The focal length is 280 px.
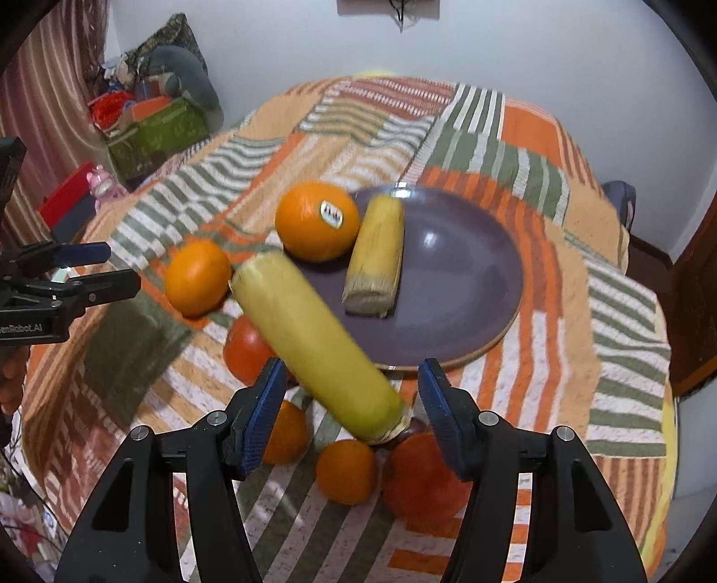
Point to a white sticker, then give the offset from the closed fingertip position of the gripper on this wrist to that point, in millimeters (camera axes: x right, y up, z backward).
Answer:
(331, 215), offset (-14, 95, -62)

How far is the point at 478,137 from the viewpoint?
0.333 m

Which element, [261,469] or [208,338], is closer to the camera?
[261,469]

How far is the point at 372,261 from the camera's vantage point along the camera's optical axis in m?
0.180

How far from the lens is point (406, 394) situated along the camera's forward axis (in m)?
0.159

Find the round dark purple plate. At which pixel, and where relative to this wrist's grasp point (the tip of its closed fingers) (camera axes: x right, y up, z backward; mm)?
[466,287], offset (85, 44, -64)

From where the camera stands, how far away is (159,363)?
0.582 ft

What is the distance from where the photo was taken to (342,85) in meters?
0.392

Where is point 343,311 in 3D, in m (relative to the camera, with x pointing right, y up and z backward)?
(-0.005, -0.010, -0.196)

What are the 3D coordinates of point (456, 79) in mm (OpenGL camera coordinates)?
(446, 916, -832)

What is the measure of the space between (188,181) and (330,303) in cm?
28.3

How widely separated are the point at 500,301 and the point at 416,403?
93 millimetres

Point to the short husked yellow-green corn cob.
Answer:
(375,256)

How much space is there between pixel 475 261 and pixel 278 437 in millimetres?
187

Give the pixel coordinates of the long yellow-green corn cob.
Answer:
(313,340)

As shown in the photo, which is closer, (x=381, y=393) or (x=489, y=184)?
(x=381, y=393)

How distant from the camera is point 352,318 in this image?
0.630 feet

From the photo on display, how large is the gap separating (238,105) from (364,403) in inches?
63.75

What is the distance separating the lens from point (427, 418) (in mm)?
147

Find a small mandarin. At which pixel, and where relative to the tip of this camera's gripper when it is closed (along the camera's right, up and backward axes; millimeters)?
[346, 470], offset (-3, -43, 19)

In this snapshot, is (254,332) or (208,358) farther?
(208,358)

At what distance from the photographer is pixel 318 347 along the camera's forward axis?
0.126 meters
